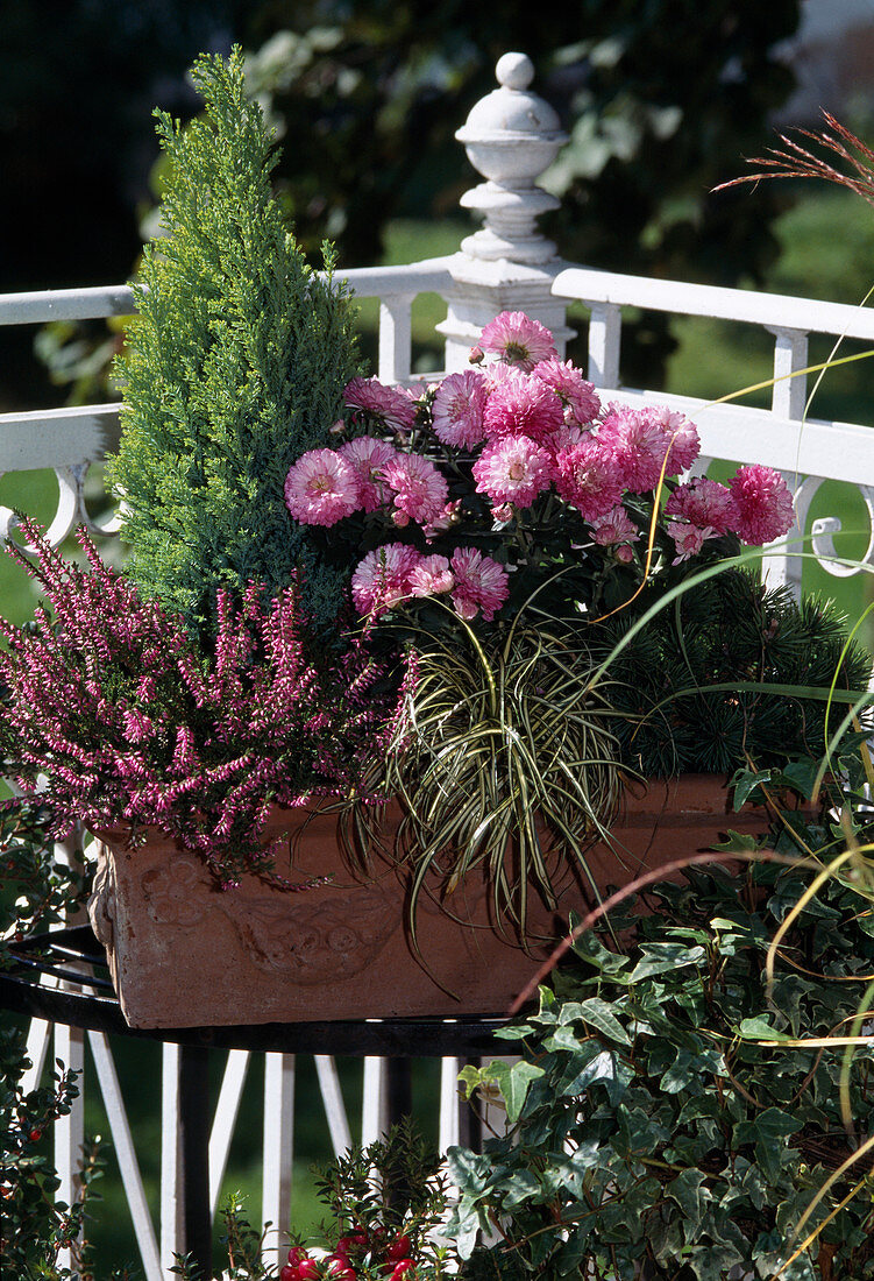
### From the viewpoint of this shot, is the terracotta planter box under 1.9 ft away? Yes or no?
no

### What depth does the camera see the green conifer foliage near 227,372 at?
Its depth is about 4.7 ft.

### From the camera's viewpoint, is the variegated carex grass closer in than the railing baluster near 793,410? Yes or no?
yes

